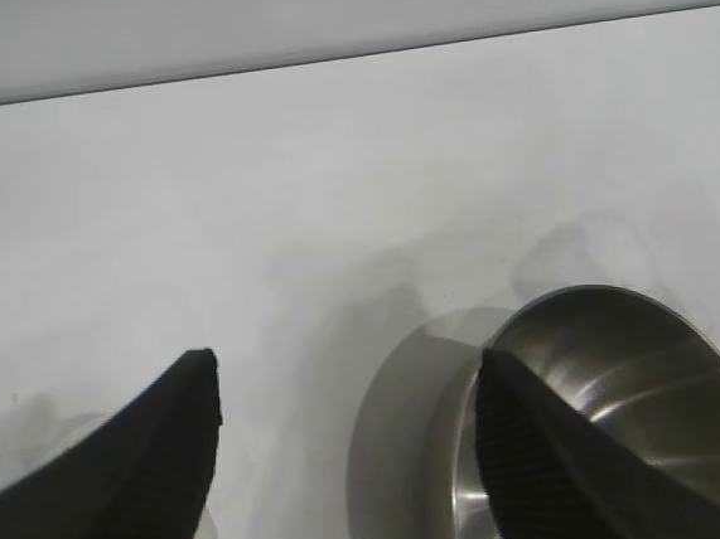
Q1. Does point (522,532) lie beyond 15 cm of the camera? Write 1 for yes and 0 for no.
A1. 0

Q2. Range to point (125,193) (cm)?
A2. The depth is 35.7 cm.

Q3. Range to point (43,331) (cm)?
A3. Estimated at 32.0 cm.

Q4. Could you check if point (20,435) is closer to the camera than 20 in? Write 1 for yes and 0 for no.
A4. 1

